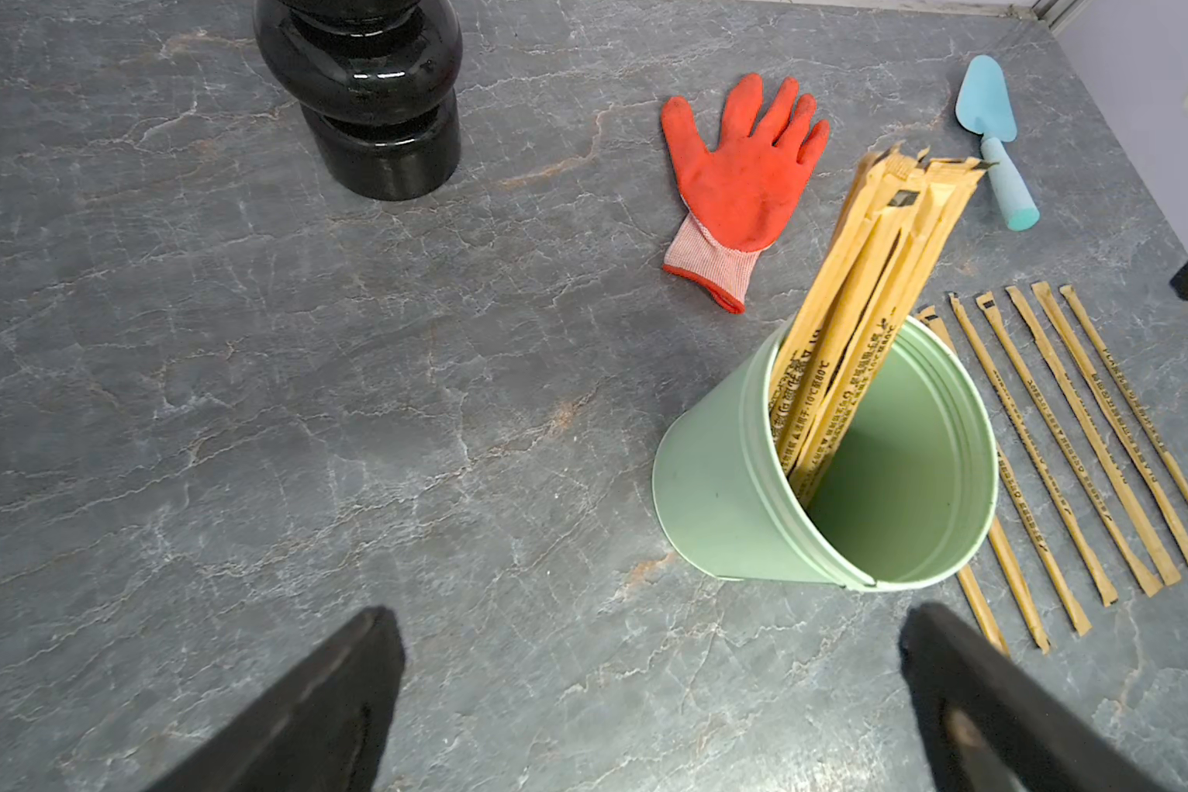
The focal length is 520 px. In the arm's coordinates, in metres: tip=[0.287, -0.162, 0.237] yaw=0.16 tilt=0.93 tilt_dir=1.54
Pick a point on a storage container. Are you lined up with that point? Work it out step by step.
Storage container: pixel (719, 479)
Where the gripper would land if it went straight down: (540, 612)
Error right in the picture ≈ 0.063 m
Error up in the picture ≈ 0.050 m
Picture right, in the arm's axes = (cos(yaw), sin(yaw)) = (cos(0.16), sin(0.16)) = (0.987, 0.159)
Picture up, in the arm's axes = (-sin(yaw), cos(yaw)) = (-0.159, 0.987)
Move = error right * picture right + error up * picture up = 0.063 * (0.987, 0.159) + 0.050 * (-0.159, 0.987) = (0.054, 0.059) m
New position = tip + move = (0.287, -0.162) + (0.054, 0.059) = (0.341, -0.103) m
Distance to move = sqrt(0.054^2 + 0.059^2) = 0.080 m
Lined up (within 0.02 m)? 0.080 >= 0.02, so no
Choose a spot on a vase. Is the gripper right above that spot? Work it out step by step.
Vase: pixel (367, 65)
Where the gripper would land if it went straight down: (540, 612)
Error right in the picture ≈ -0.118 m
Error up in the picture ≈ 0.242 m
Picture right, in the arm's axes = (cos(yaw), sin(yaw)) = (cos(0.16), sin(0.16)) = (0.987, 0.159)
Picture up, in the arm's axes = (-sin(yaw), cos(yaw)) = (-0.159, 0.987)
Move = error right * picture right + error up * picture up = -0.118 * (0.987, 0.159) + 0.242 * (-0.159, 0.987) = (-0.155, 0.220) m
New position = tip + move = (0.287, -0.162) + (-0.155, 0.220) = (0.132, 0.058) m
Distance to move = sqrt((-0.155)^2 + 0.220^2) = 0.269 m
Lined up (within 0.02 m)? 0.269 >= 0.02, so no
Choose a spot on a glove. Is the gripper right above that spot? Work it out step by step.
Glove: pixel (750, 179)
Where the gripper would land if it went straight down: (540, 612)
Error right in the picture ≈ 0.141 m
Error up in the picture ≈ 0.296 m
Picture right, in the arm's axes = (cos(yaw), sin(yaw)) = (cos(0.16), sin(0.16)) = (0.987, 0.159)
Picture up, in the arm's axes = (-sin(yaw), cos(yaw)) = (-0.159, 0.987)
Move = error right * picture right + error up * picture up = 0.141 * (0.987, 0.159) + 0.296 * (-0.159, 0.987) = (0.092, 0.315) m
New position = tip + move = (0.287, -0.162) + (0.092, 0.315) = (0.379, 0.153) m
Distance to move = sqrt(0.092^2 + 0.315^2) = 0.328 m
Lined up (within 0.02 m)? 0.328 >= 0.02, so no
